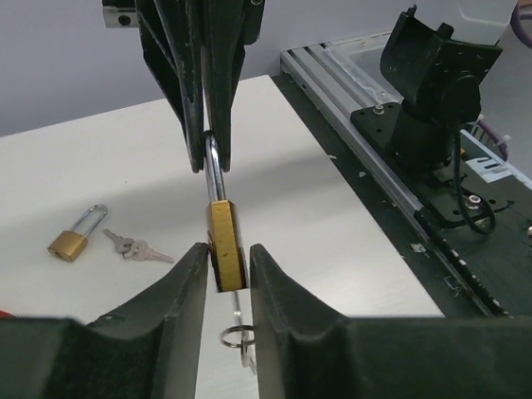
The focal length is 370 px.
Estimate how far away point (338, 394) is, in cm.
4.1
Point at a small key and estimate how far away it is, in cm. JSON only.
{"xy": [140, 251], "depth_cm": 35.9}
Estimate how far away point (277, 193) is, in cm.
40.5
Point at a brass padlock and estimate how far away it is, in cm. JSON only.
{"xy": [68, 245], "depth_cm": 36.5}
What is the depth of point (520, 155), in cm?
40.9
